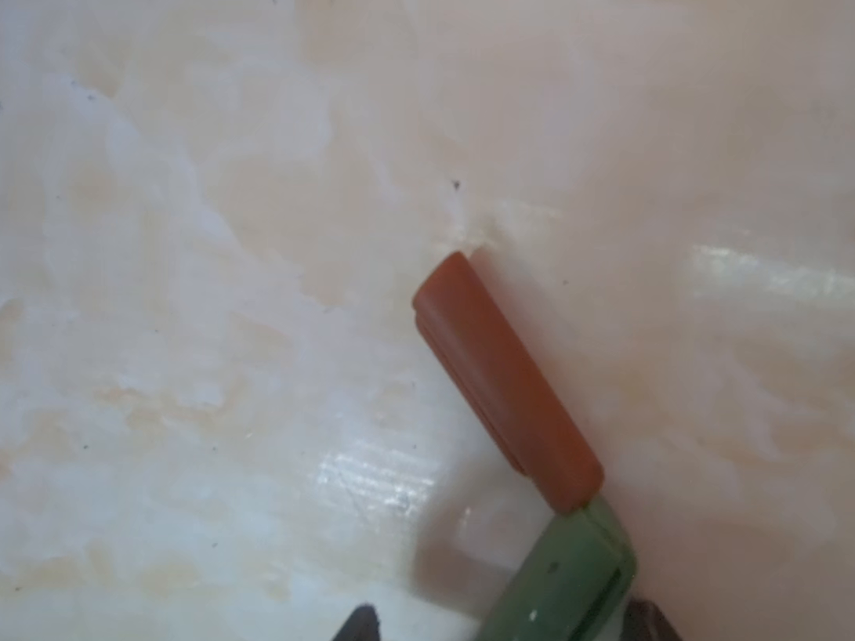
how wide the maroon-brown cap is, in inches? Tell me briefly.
Roughly 0.5 inches.
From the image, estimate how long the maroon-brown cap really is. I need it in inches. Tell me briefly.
Around 1.7 inches, longest side.
